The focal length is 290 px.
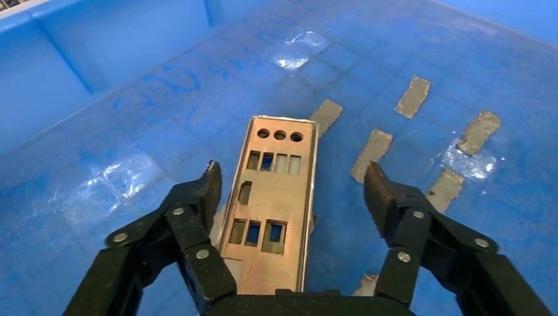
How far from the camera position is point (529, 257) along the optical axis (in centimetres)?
16.7

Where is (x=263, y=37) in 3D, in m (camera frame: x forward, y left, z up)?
(0.295, 0.017, 0.128)

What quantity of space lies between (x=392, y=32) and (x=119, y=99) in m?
0.273

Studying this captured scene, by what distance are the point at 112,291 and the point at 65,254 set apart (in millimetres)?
137

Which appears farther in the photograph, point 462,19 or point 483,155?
point 462,19

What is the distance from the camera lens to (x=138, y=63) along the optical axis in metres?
0.265

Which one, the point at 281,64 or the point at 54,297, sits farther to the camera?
the point at 281,64

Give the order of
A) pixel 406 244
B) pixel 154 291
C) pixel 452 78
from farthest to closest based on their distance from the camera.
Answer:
pixel 452 78 → pixel 154 291 → pixel 406 244

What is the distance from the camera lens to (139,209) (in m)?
0.195

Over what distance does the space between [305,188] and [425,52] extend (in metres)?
0.197

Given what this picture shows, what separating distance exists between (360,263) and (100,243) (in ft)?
0.539

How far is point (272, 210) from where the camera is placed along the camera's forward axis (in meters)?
0.171

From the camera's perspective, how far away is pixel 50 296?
16.7 centimetres

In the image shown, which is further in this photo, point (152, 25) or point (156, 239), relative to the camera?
point (152, 25)

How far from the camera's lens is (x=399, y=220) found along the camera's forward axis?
0.395 feet

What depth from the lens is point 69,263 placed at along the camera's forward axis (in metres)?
0.177

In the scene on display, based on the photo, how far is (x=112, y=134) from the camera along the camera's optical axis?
232 mm

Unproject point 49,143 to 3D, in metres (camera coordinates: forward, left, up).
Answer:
(0.230, 0.187, 0.015)

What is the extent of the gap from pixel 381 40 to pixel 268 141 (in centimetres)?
17.6

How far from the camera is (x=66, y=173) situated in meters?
0.214

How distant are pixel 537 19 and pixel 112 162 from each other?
405 millimetres

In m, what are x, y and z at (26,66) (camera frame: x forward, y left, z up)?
(0.209, 0.186, 0.070)

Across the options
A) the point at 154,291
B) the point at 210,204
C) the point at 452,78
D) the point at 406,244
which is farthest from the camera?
the point at 452,78
